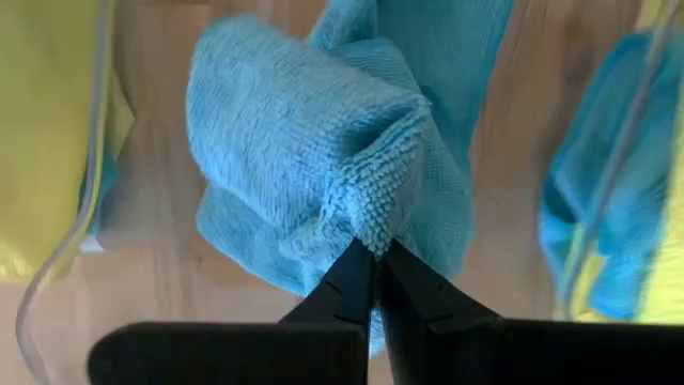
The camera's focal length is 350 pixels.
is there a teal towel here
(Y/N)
Y.
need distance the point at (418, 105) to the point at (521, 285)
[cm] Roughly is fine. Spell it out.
Fifteen centimetres.
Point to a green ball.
No green ball in this image.
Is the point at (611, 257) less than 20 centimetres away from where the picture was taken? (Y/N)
Y.
